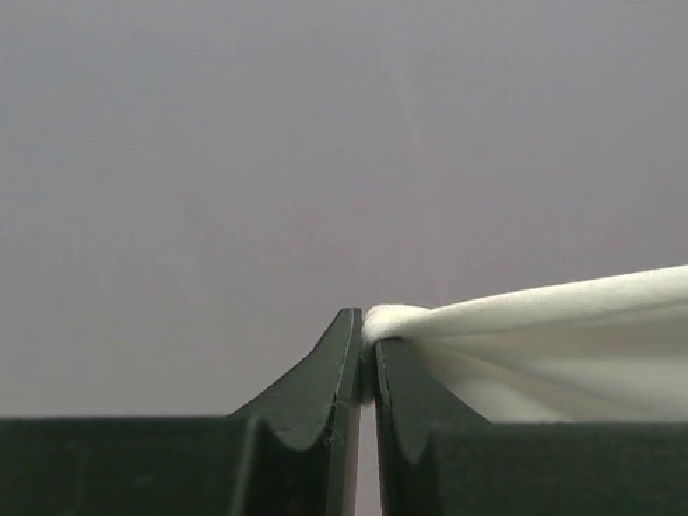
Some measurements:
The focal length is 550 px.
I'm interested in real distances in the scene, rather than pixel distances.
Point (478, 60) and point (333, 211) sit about 0.155 m from each other.
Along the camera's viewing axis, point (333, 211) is 0.416 m out.
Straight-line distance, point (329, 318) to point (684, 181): 0.316 m.
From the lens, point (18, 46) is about 0.361 m away.
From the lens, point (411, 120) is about 0.405 m away.
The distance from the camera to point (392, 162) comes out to 0.412 m.
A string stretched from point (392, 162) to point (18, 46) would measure 0.260 m.
